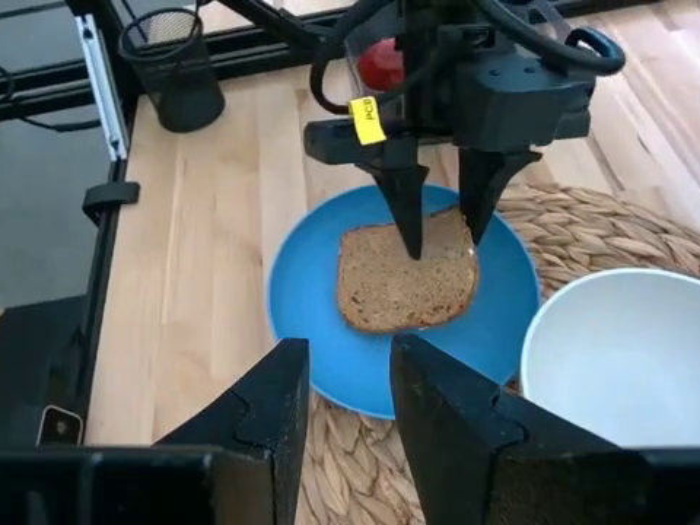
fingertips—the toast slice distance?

approx. 26.3 cm

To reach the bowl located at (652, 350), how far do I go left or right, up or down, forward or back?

21.2 cm to the right, 10.3 cm down, 17.2 cm forward

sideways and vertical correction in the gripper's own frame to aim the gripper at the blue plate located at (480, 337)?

11.3 cm to the right, 11.3 cm down

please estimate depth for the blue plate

approx. 34.4 cm

